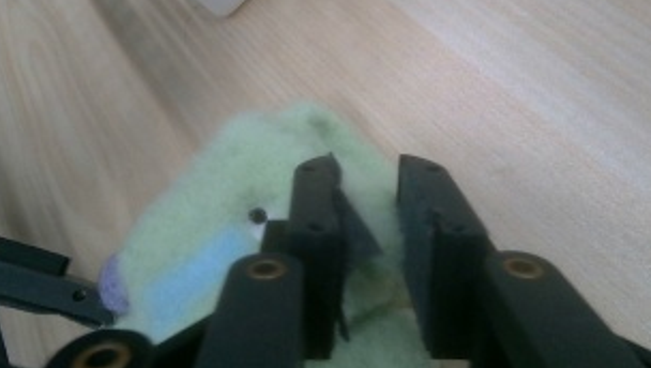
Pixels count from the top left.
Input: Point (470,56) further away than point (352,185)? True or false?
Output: true
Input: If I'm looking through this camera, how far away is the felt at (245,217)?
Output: It's 13.2 centimetres away.
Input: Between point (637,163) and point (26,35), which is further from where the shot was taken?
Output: That's point (26,35).
